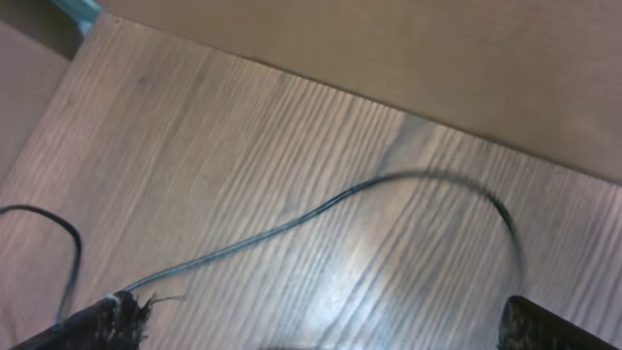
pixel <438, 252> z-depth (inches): 10.9
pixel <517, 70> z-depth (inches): 7.5
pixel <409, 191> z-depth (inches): 11.6
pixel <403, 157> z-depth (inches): 11.9
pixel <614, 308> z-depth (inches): 9.4
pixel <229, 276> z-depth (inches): 12.7
